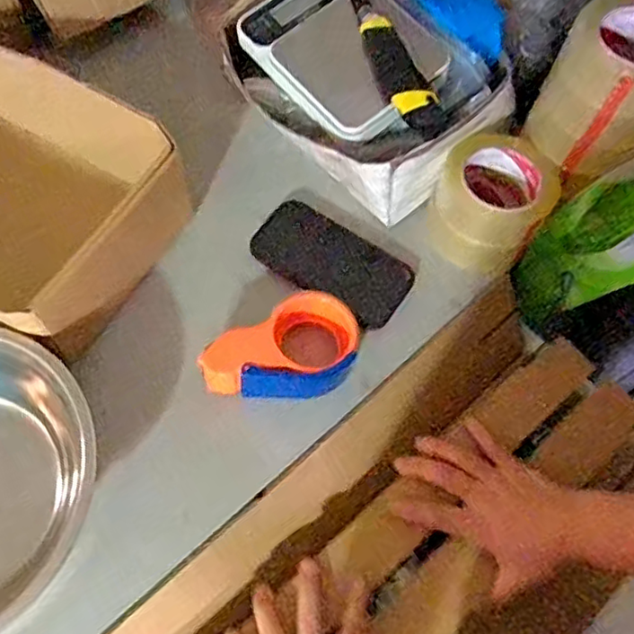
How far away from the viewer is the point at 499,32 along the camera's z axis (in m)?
0.677

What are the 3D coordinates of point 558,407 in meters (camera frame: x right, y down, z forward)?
(0.243, 0.091, 0.640)

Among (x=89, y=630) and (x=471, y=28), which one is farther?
(x=471, y=28)

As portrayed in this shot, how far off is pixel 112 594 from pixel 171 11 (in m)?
0.673

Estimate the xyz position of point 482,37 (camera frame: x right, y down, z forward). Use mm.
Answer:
(178, -302, 668)

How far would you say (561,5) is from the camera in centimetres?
79.9

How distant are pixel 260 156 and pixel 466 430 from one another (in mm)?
369

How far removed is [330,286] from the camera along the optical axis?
639mm

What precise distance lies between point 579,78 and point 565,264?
10.06 inches

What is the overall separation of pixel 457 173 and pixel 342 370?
0.230m

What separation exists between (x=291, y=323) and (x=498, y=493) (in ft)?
0.767

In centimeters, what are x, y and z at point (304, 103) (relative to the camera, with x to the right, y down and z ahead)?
(-1.3, -22.3, 64.4)

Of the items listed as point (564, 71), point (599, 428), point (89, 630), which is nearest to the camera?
point (89, 630)

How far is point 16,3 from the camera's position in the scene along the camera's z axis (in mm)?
700

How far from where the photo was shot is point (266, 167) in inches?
27.26

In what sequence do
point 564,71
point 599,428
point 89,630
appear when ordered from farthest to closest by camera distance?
1. point 599,428
2. point 564,71
3. point 89,630

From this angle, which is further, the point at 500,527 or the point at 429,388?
the point at 429,388

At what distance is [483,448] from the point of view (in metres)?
0.577

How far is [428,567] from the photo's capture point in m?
0.550

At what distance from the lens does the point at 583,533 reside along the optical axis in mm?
516

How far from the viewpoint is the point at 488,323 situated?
0.653 metres

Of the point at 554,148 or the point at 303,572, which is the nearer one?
the point at 303,572

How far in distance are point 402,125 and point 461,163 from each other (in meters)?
0.070
